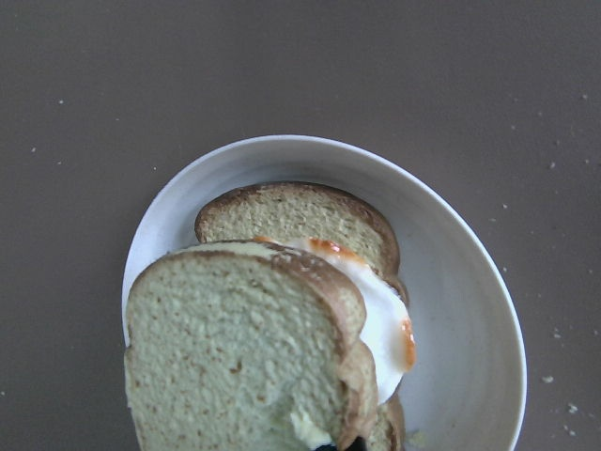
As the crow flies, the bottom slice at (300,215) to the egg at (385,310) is 5.6 cm.
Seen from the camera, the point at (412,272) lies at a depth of 19.9 cm.
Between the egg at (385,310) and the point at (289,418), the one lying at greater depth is the egg at (385,310).
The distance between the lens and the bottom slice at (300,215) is 19.9 cm.
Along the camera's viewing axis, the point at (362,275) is 18.4 cm out.
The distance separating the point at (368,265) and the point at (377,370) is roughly 4.4 cm.
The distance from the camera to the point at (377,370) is 18.1 cm.
